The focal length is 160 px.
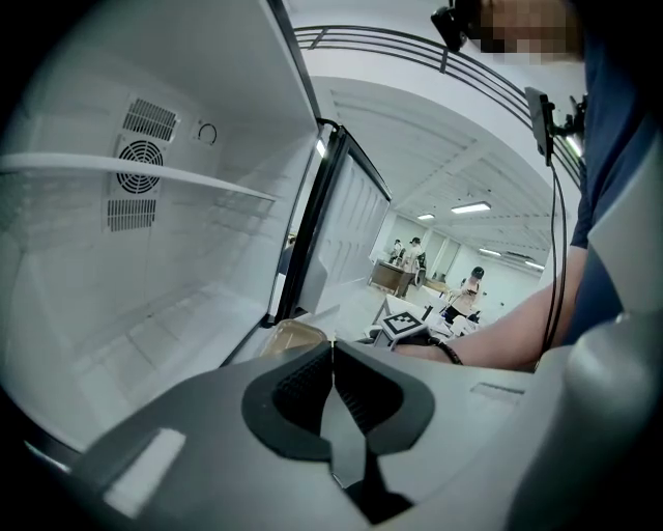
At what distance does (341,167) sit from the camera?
284 mm

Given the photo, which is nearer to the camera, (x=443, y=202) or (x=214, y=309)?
(x=214, y=309)

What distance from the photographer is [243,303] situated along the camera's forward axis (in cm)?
34.0

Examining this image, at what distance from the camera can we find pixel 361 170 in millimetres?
356

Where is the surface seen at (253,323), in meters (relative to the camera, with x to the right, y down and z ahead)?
(-0.169, 0.123, 0.307)

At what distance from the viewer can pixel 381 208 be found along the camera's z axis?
562 millimetres

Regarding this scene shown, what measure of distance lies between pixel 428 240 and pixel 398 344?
204.80 inches

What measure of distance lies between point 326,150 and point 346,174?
6.6 cm

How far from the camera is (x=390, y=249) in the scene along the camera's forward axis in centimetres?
466.4

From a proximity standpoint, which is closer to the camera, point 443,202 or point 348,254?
point 348,254

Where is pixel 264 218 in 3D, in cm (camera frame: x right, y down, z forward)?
(-13.4, -9.7, 29.4)

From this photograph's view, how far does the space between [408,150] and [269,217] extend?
2899mm

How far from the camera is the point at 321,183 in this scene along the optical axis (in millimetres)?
277

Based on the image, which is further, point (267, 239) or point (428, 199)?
point (428, 199)

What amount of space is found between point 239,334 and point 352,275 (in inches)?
15.63

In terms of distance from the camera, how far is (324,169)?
0.270m

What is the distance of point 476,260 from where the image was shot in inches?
160.67

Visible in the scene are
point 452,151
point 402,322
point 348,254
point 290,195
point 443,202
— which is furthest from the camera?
point 443,202

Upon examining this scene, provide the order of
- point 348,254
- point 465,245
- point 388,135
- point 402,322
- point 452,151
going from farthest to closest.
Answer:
1. point 465,245
2. point 388,135
3. point 452,151
4. point 348,254
5. point 402,322

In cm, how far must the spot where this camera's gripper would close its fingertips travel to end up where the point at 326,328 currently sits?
39.0

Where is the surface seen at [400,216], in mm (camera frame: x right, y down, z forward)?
(2169, -1578, 4552)

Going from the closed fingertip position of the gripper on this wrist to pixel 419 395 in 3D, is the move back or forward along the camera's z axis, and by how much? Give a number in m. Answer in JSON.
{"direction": "back", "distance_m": 0.068}

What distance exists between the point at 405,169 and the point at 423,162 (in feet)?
1.856

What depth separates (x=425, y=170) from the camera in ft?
7.936

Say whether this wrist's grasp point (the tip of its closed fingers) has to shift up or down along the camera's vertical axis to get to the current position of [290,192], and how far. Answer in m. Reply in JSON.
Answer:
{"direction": "up", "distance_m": 0.196}

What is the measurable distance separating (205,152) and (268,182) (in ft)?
0.511

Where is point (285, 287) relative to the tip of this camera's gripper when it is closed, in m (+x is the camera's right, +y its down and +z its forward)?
(-0.112, -0.005, 0.235)
